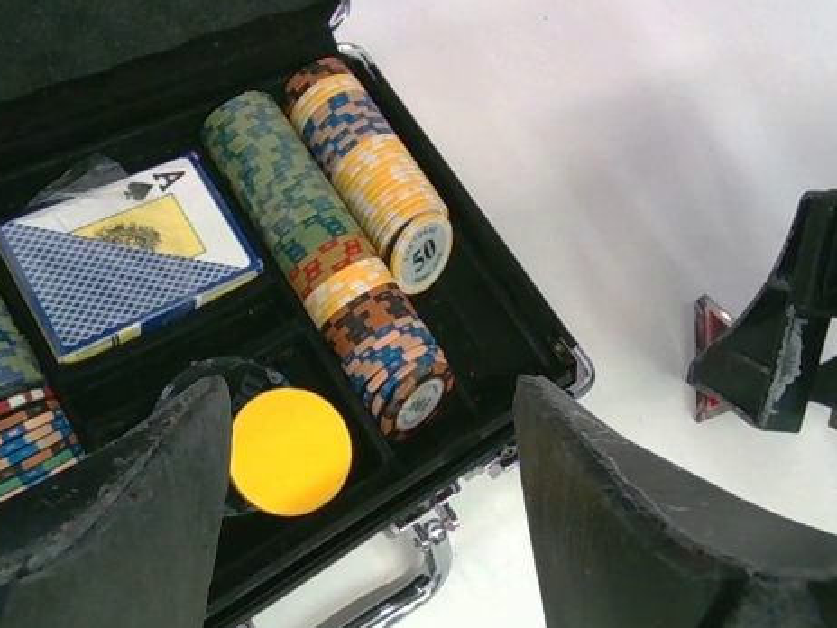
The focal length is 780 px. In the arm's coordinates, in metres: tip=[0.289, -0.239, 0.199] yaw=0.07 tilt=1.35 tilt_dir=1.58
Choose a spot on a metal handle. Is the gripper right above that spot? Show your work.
Metal handle: pixel (385, 607)
Spot straight below the gripper: (262, 537)
Gap right in the picture ≈ 0.053 m
Gap up in the picture ≈ -0.022 m
Picture right, in the arm's axes = (cos(yaw), sin(yaw)) = (cos(0.07), sin(0.07)) = (0.998, 0.070)
Picture up, in the arm's axes = (-sin(yaw), cos(yaw)) = (-0.070, 0.998)
Move = gap right × picture right + gap up × picture up = 0.053 × (0.998, 0.070) + (-0.022) × (-0.070, 0.998) = (0.054, -0.018) m
Target = tip + move = (0.289, -0.239) + (0.054, -0.018) = (0.343, -0.257) m
Distance to move = √(0.054² + (-0.018)²) = 0.057 m
Lined up (within 0.02 m)? 0.057 ≥ 0.02, so no
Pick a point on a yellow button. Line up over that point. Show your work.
Yellow button: pixel (289, 462)
Spot straight below the gripper: (262, 537)
Gap right in the picture ≈ 0.008 m
Gap up in the picture ≈ 0.028 m
Picture right, in the arm's axes = (cos(yaw), sin(yaw)) = (cos(0.07), sin(0.07)) = (0.998, 0.070)
Picture up, in the arm's axes = (-sin(yaw), cos(yaw)) = (-0.070, 0.998)
Move = gap right × picture right + gap up × picture up = 0.008 × (0.998, 0.070) + 0.028 × (-0.070, 0.998) = (0.006, 0.029) m
Target = tip + move = (0.289, -0.239) + (0.006, 0.029) = (0.295, -0.210) m
Distance to move = √(0.006² + 0.029²) = 0.030 m
Lined up to begin with (within 0.02 m)? 0.030 ≥ 0.02, so no
